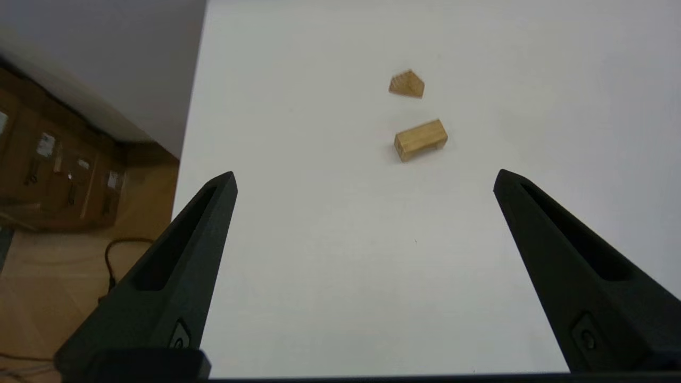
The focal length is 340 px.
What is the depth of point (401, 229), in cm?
42.6
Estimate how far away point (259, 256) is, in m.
0.42
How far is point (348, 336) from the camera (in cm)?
39.0
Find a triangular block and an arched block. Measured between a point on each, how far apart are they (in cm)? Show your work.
Triangular block: at (407, 85), depth ~ 47.3 cm
Arched block: at (420, 140), depth ~ 42.9 cm
Difference across the image ~ 8.4 cm
Depth difference = 47.3 - 42.9 = 4.4 cm
Total distance = sqrt(difference across the image**2 + depth difference**2) = sqrt(8.4**2 + 4.4**2) = 9.5 cm
